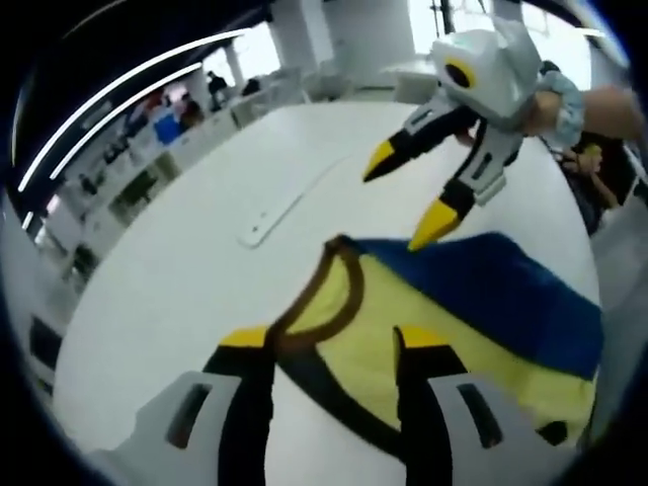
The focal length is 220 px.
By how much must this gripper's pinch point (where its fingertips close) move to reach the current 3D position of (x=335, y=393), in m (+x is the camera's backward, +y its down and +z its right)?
(-0.034, 0.091, 0.006)

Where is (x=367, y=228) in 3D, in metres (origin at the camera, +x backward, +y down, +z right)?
(-0.298, -0.012, 0.048)

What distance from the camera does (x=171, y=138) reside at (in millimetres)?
1512

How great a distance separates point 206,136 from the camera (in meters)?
1.702

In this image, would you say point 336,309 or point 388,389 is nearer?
point 388,389

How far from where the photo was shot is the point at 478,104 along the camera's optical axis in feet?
0.362

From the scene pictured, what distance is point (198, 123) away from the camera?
5.391 ft

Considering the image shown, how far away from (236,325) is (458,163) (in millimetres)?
476

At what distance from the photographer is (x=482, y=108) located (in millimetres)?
110

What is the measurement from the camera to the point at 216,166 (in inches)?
23.02

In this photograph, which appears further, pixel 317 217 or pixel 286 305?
pixel 317 217

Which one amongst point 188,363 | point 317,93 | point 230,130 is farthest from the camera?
point 317,93

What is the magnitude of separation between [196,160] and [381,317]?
7.238 ft

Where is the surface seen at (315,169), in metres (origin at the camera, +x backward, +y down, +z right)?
(-0.432, -0.140, -0.035)

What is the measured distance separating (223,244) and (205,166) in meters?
0.461

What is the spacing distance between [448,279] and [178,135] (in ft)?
7.851

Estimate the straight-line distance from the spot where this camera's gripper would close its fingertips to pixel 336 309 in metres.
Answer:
0.105

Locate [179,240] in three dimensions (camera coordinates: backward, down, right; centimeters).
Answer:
(-37.1, 0.7, -32.2)

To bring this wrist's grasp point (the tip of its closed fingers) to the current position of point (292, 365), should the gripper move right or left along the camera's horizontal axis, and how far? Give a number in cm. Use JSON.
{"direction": "left", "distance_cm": 3.8}

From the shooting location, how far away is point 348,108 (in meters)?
0.705

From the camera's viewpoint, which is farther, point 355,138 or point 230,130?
point 230,130

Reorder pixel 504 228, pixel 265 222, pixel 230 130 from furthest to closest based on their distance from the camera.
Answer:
pixel 230 130, pixel 265 222, pixel 504 228

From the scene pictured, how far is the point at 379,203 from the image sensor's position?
329mm

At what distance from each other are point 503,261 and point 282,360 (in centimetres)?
27.2

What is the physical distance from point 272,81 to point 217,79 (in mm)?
2085

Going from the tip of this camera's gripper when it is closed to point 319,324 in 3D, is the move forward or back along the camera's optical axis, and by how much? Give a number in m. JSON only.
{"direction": "forward", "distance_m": 0.091}

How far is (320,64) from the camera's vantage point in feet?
9.310
